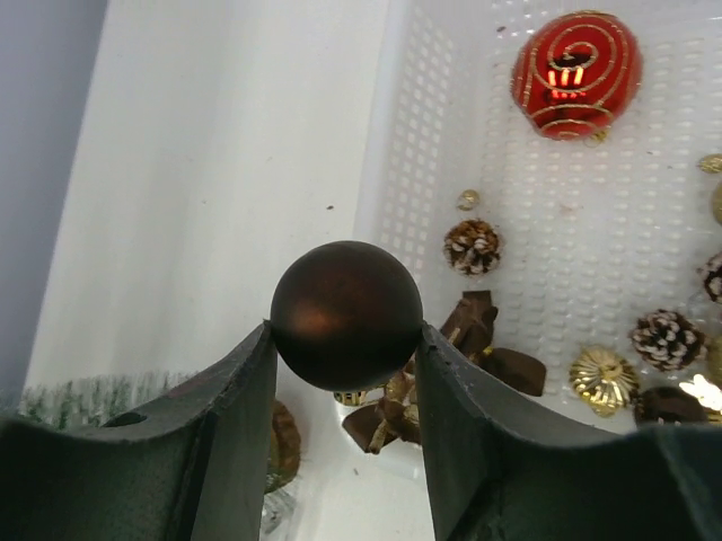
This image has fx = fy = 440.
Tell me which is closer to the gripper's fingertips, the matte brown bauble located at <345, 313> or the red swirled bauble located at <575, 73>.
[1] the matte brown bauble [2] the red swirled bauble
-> 1
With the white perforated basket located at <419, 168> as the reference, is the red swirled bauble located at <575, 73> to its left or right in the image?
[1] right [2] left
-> 1
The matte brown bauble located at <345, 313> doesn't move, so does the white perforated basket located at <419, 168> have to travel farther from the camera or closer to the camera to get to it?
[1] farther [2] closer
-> 2
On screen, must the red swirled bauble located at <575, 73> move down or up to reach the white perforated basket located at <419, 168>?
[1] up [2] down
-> 2
